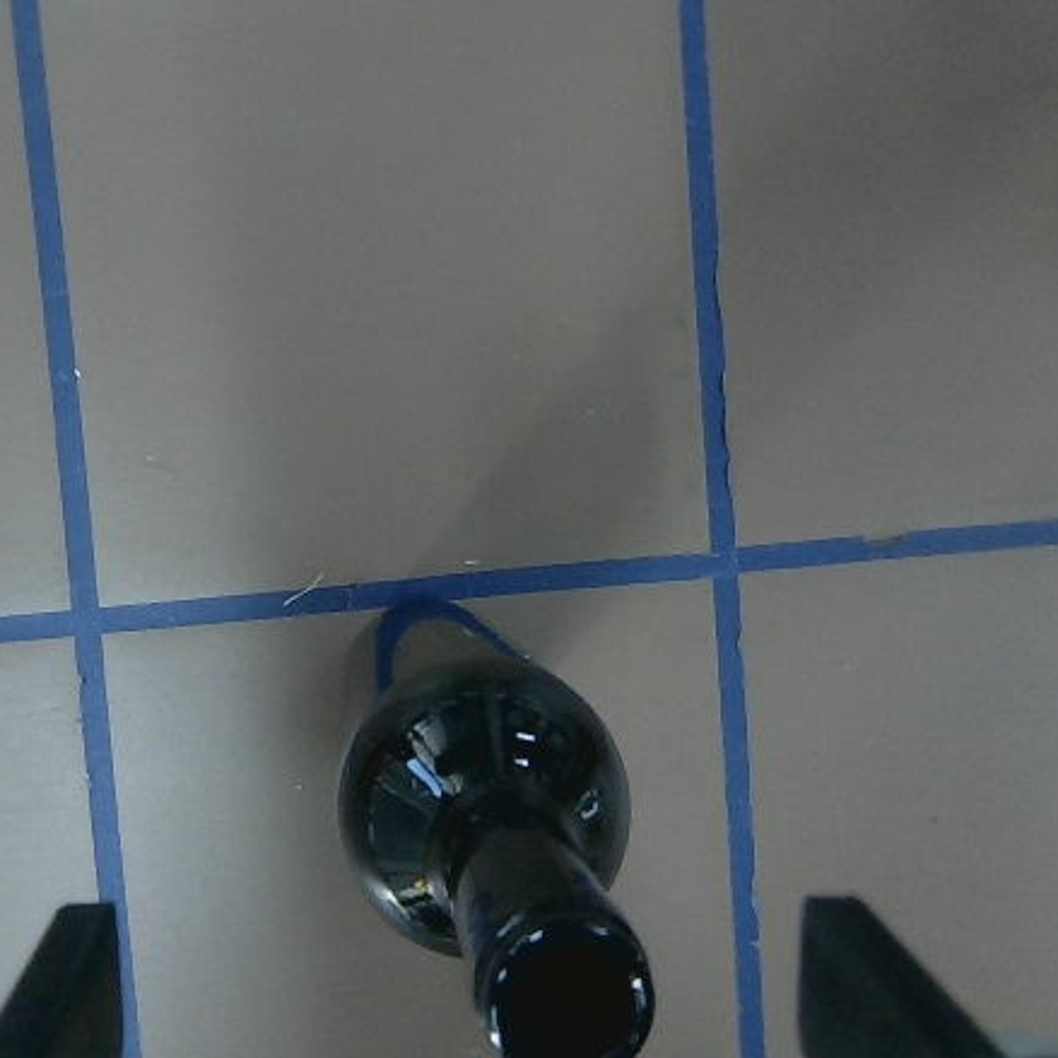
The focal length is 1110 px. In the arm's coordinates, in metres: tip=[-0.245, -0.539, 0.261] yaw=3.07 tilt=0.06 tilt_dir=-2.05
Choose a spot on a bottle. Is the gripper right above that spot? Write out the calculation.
Bottle: at (485, 779)
Where the gripper would land: (408, 750)
Error right in the picture ≈ 0.016 m
Error up in the picture ≈ -0.004 m
Picture right, in the arm's axes = (cos(yaw), sin(yaw)) = (cos(3.07), sin(3.07)) = (-0.997, 0.072)
Picture up, in the arm's axes = (-sin(yaw), cos(yaw)) = (-0.072, -0.997)
Move = error right · picture right + error up · picture up = 0.016 · (-0.997, 0.072) + (-0.004) · (-0.072, -0.997) = (-0.016, 0.005) m
Target = tip + move = (-0.245, -0.539) + (-0.016, 0.005) = (-0.261, -0.534) m
Length of the move = √((-0.016)² + 0.005²) = 0.017 m
Lined up (within 0.02 m)? 0.017 < 0.02, so yes
